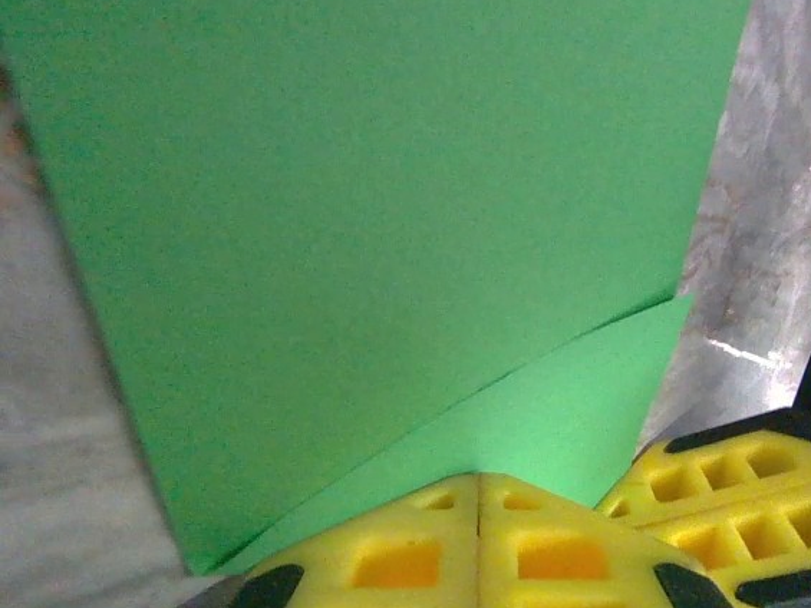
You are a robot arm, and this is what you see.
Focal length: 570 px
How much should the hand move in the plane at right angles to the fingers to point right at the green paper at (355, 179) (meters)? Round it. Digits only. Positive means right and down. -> [-0.01, -0.06]
